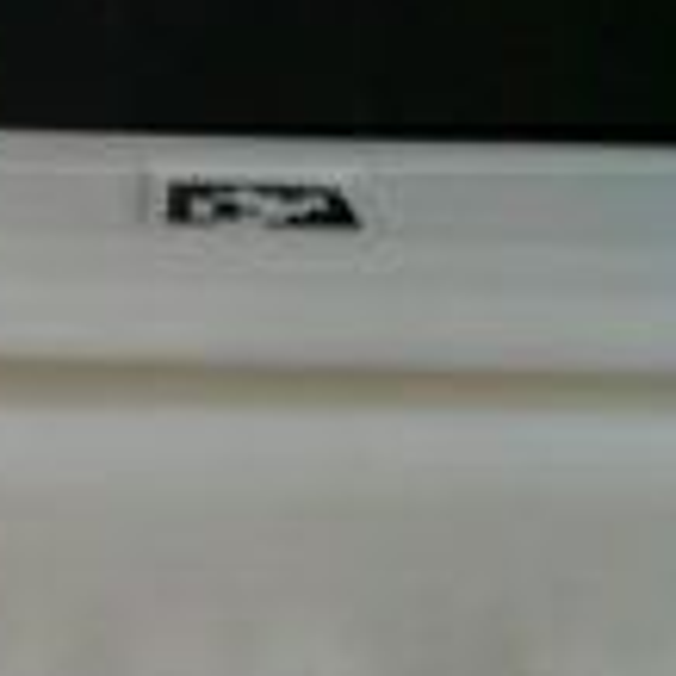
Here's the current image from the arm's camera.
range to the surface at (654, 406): 8.3cm.
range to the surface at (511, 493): 8.2cm.
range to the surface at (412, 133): 13.6cm.
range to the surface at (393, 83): 13.5cm.
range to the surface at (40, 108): 12.7cm.
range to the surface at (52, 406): 7.6cm.
